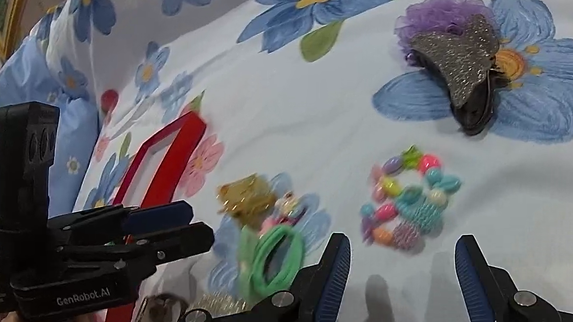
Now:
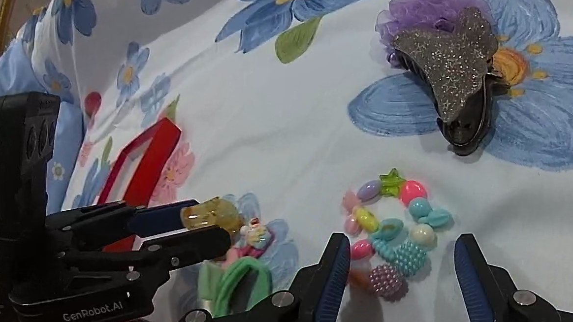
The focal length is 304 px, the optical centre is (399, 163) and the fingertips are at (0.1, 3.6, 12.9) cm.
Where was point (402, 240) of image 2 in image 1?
[420, 203]
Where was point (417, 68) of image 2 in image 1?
[431, 65]
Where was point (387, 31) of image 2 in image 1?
[404, 34]
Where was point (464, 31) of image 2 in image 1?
[471, 34]
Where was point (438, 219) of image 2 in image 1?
[450, 183]
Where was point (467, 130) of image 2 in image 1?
[475, 115]
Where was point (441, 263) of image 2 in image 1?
[453, 220]
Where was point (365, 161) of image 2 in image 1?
[388, 141]
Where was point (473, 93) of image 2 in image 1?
[478, 84]
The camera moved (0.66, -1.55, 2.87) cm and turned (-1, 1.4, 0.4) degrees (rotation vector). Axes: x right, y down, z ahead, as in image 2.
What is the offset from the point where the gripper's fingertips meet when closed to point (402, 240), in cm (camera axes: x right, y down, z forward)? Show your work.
In image 1: (420, 203)
Lens distortion: small
Without the rotation = (420, 203) rotated by (1, -1.4, -0.4) degrees = (413, 197)
Shift in y = 197 - 240 = -43 px
Pixels from centre = 197 - 163 = 34 px
Depth = (focal length * move down - pixels from centre * move ahead) / shift = (304 * (-1.55) - 34 * 2.87) / (-43) = (-471.2 - 97.58) / (-43) = -568.78 / (-43) = 13.2 cm
Right of the camera = (x - centre x) * depth / focal length = (402 - 399) * 13.2 / 304 = 0.1 cm
Down from the camera = (y - centre y) * depth / focal length = (240 - 163) * 13.2 / 304 = 3.3 cm
From the fingertips = (right, down, depth) - fingertips = (0.1, 3.3, 13.2) - (0.1, 3.6, 12.9) = (0.0, -0.3, 0.3) cm
If I closed now, would that point be between the fingertips? yes
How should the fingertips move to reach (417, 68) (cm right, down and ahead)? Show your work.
In image 1: (431, 65)
Lens distortion: small
Without the rotation = (431, 65) rotated by (1, -1.4, -0.4) degrees = (423, 59)
Shift in y = 59 - 68 = -9 px, too small to triangulate
Depth by eye: about 16.5 cm
Right of the camera = (x - centre x) * depth / focal length = (417 - 399) * 16.5 / 304 = 1.0 cm
Down from the camera = (y - centre y) * depth / focal length = (68 - 163) * 16.5 / 304 = -5.2 cm
From the fingertips = (right, down, depth) - fingertips = (1.0, -5.2, 16.5) - (0.1, 3.6, 12.9) = (0.9, -8.8, 3.6) cm
If I closed now, would that point be between the fingertips? no
